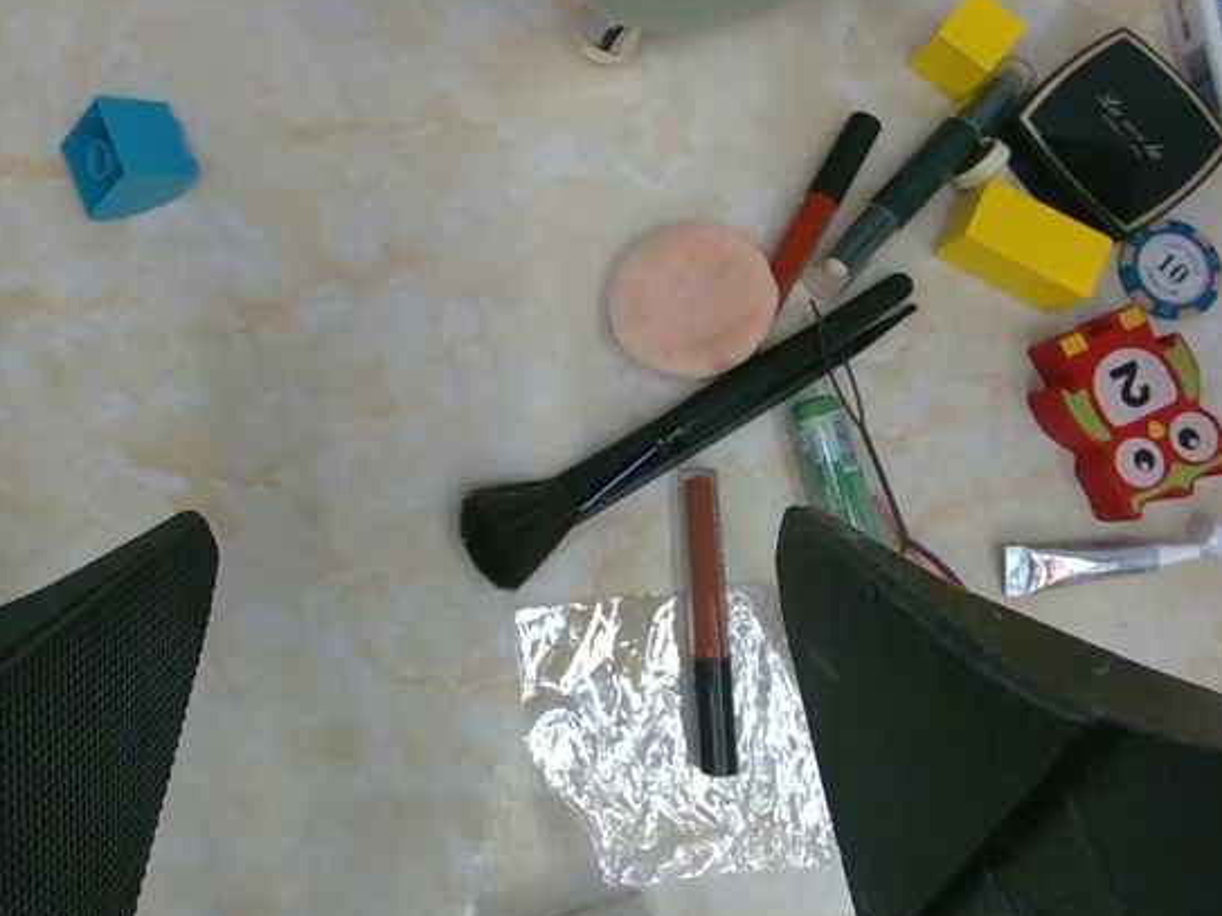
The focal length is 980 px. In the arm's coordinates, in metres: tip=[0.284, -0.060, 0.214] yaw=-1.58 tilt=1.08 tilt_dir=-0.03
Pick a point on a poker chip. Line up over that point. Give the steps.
Poker chip: at (1171, 259)
Going straight down, the gripper lands at: (466, 580)
Offset right in the picture ~ 0.269 m
Offset up in the picture ~ 0.122 m
Picture right, in the arm's axes = (cos(yaw), sin(yaw)) = (cos(-1.58), sin(-1.58)) = (-0.009, -1.000)
Picture up, in the arm's axes = (-sin(yaw), cos(yaw)) = (1.000, -0.009)
Move = offset right * picture right + offset up * picture up = 0.269 * (-0.009, -1.000) + 0.122 * (1.000, -0.009) = (0.120, -0.270) m
Target = tip + move = (0.284, -0.060) + (0.120, -0.270) = (0.404, -0.330) m
Distance to move = sqrt(0.120**2 + (-0.270)**2) = 0.295 m
Already lined up (within 0.02 m)? 0.295 >= 0.02, so no
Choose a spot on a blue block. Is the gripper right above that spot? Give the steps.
Blue block: at (124, 147)
Going straight down, the gripper lands at: (466, 580)
Offset right in the picture ~ -0.118 m
Offset up in the picture ~ 0.143 m
Picture right, in the arm's axes = (cos(yaw), sin(yaw)) = (cos(-1.58), sin(-1.58)) = (-0.009, -1.000)
Picture up, in the arm's axes = (-sin(yaw), cos(yaw)) = (1.000, -0.009)
Move = offset right * picture right + offset up * picture up = -0.118 * (-0.009, -1.000) + 0.143 * (1.000, -0.009) = (0.144, 0.117) m
Target = tip + move = (0.284, -0.060) + (0.144, 0.117) = (0.428, 0.057) m
Distance to move = sqrt(0.144**2 + 0.117**2) = 0.186 m
Lined up (within 0.02 m)? 0.186 >= 0.02, so no
